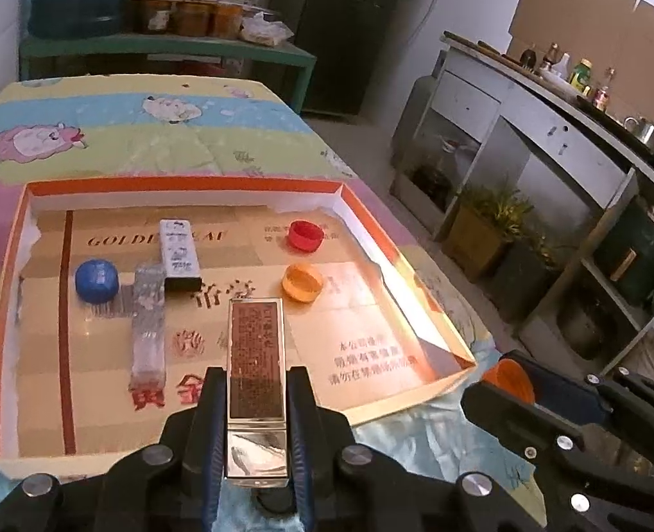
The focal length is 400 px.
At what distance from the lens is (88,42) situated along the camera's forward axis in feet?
2.291

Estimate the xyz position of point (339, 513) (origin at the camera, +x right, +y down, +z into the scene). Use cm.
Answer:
(0.4, 4.8, 6.7)

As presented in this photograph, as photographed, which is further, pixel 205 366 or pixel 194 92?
pixel 194 92

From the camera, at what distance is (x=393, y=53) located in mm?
2157

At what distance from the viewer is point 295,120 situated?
1.950ft

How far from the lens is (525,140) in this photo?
4.369 feet

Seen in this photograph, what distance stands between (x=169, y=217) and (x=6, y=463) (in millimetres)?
240

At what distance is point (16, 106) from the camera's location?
15.55 inches

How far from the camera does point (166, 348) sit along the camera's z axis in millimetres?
219

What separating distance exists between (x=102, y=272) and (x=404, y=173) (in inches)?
62.17

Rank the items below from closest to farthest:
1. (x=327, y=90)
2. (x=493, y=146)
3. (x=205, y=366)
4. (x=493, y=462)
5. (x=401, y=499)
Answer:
(x=401, y=499) → (x=205, y=366) → (x=493, y=462) → (x=493, y=146) → (x=327, y=90)

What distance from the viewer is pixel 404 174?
166.4 centimetres

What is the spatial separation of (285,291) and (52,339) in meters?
0.164

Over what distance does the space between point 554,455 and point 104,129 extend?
0.506 metres

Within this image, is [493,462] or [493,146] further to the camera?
[493,146]

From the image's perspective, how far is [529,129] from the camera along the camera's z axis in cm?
111.0

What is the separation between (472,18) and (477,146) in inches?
35.99

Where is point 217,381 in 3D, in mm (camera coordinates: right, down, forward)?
(-31, 33, 107)

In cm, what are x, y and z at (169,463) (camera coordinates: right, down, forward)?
(-3.2, 4.2, 7.1)

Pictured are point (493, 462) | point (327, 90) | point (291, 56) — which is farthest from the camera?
point (327, 90)

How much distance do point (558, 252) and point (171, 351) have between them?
4.540ft

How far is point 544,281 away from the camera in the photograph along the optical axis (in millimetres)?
1184
